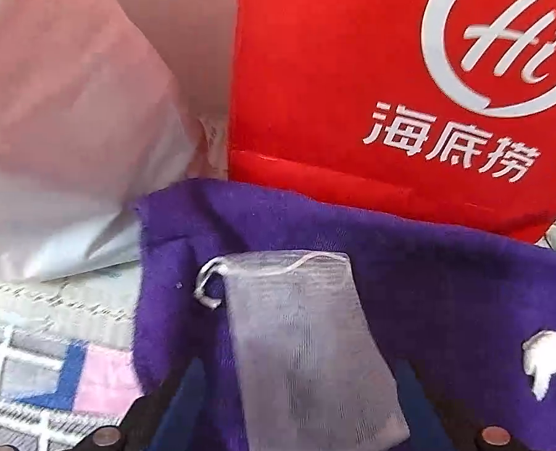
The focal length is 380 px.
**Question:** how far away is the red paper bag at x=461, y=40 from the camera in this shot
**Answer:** The red paper bag at x=461, y=40 lies at roughly 12.9 cm from the camera.

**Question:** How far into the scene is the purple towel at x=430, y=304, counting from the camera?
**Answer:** The camera sees the purple towel at x=430, y=304 at a depth of 21.4 cm.

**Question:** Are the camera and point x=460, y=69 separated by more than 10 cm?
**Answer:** Yes

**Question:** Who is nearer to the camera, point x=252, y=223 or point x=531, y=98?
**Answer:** Of point x=531, y=98 and point x=252, y=223, the one nearer the lens is point x=531, y=98.

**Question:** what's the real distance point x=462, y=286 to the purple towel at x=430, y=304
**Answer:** The distance of point x=462, y=286 from the purple towel at x=430, y=304 is about 2.9 cm.

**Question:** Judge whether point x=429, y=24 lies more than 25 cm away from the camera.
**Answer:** No

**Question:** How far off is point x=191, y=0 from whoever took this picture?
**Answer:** In this image, the depth of point x=191, y=0 is roughly 22.1 cm.

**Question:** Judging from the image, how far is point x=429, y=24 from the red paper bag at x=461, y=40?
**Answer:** In the real scene, point x=429, y=24 and the red paper bag at x=461, y=40 are separated by 1.6 cm, point to point.

